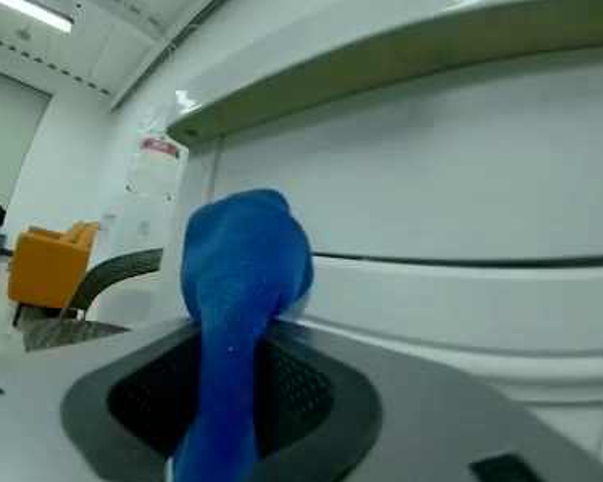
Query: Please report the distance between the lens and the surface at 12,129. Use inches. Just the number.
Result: 62.6
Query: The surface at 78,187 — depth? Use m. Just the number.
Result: 2.530
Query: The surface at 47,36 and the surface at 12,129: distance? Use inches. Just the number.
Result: 58.8
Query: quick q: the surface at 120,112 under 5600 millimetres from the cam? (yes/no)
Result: yes
